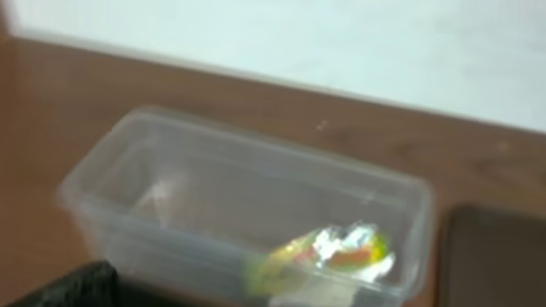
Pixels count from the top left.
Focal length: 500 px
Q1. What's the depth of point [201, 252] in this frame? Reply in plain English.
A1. It's about 42.6 centimeters away.

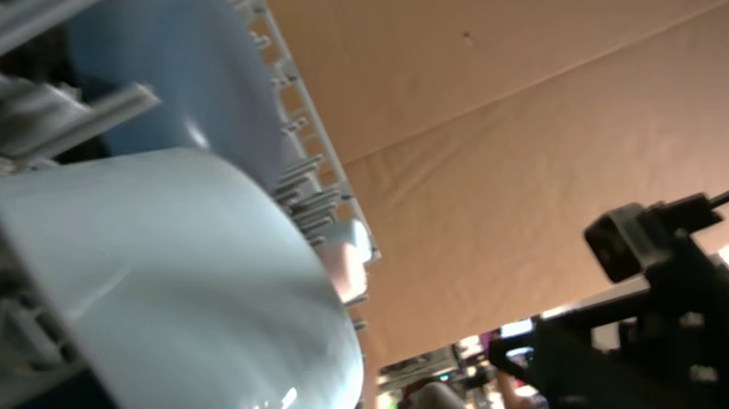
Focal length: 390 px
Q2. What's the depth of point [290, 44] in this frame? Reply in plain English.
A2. It's about 66.4 centimeters away.

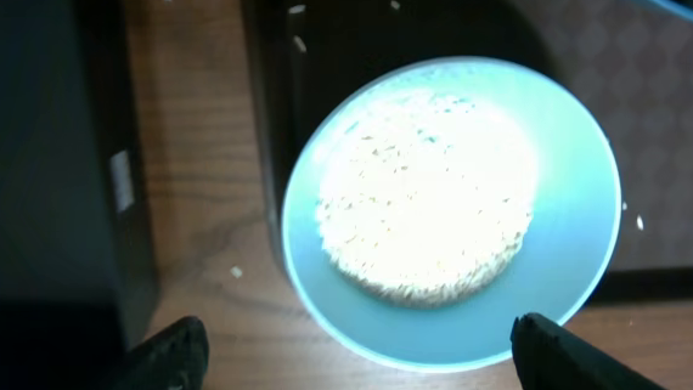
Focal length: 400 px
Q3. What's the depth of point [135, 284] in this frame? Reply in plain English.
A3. It's about 17.1 centimeters away.

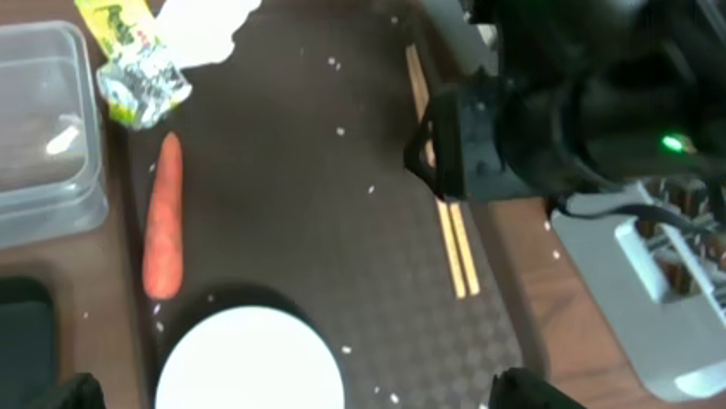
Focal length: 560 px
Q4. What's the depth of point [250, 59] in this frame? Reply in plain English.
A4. It's about 50.1 centimeters away.

